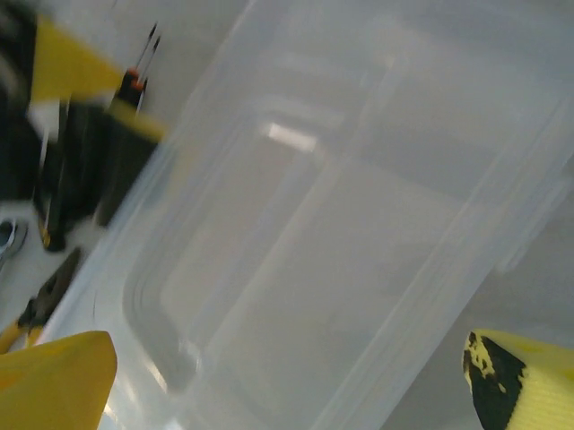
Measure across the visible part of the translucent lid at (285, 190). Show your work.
Real size ≈ 26.3 cm
Endpoints: (179, 124), (465, 302)
Size in the image = √((465 − 179)² + (302 − 124)²) = 337 px
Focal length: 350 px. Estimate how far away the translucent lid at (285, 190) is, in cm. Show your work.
Depth = focal length × real size ÷ size in the image = 350 × 26.3 ÷ 337 = 27.3 cm
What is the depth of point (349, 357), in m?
0.231
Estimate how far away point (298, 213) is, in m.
0.259
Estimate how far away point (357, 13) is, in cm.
27.3
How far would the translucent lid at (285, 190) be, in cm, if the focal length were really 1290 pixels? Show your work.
Depth = focal length × real size ÷ size in the image = 1290 × 26.3 ÷ 337 = 100.7 cm
